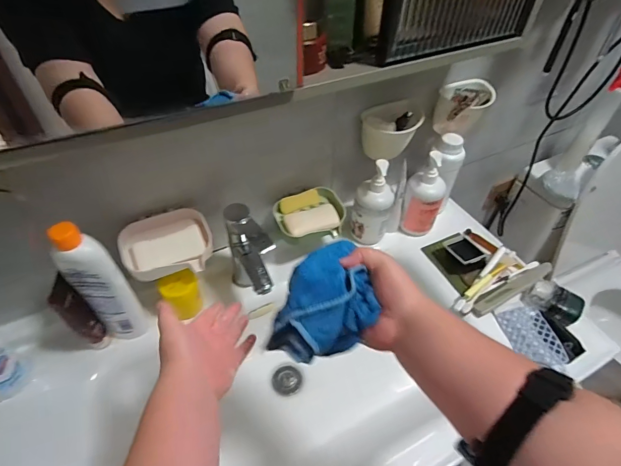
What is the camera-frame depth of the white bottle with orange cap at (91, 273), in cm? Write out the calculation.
Opposite edges: (54, 225), (141, 335)
Actual span across the view ≈ 20.7 cm
Apparent span = √((141 - 54)² + (335 - 225)²) = 140 px
Focal length ≈ 370 px
Depth = focal length · actual span / apparent span = 370 · 20.7 / 140 = 54.7 cm
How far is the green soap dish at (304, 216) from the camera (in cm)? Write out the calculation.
Opposite edges: (272, 213), (345, 213)
Actual span across the view ≈ 13.9 cm
Apparent span = 345 - 272 = 73 px
Depth = focal length · actual span / apparent span = 370 · 13.9 / 73 = 70.5 cm
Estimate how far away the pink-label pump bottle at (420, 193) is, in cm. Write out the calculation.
Opposite edges: (439, 152), (411, 235)
Actual span across the view ≈ 17.6 cm
Apparent span = √((439 - 411)² + (235 - 152)²) = 88 px
Depth = focal length · actual span / apparent span = 370 · 17.6 / 88 = 74.0 cm
